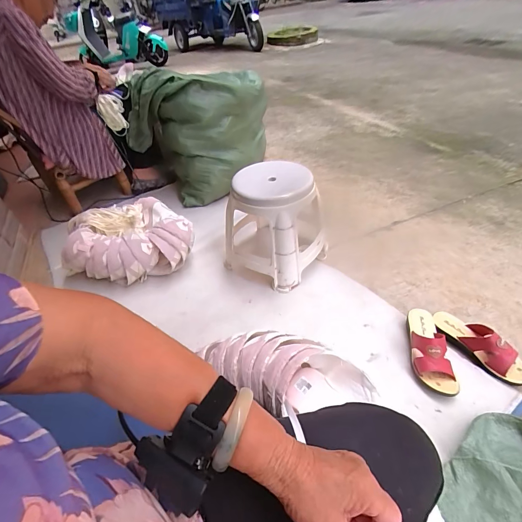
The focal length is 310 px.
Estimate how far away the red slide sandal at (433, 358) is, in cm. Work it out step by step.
Edge pixels: (416, 308), (441, 394)
True size ≈ 22.0 cm
Size in the image = √((441 - 416)² + (394 - 308)²) = 90 px
Distance = focal length · true size / size in the image = 310 · 22.0 / 90 = 75.8 cm
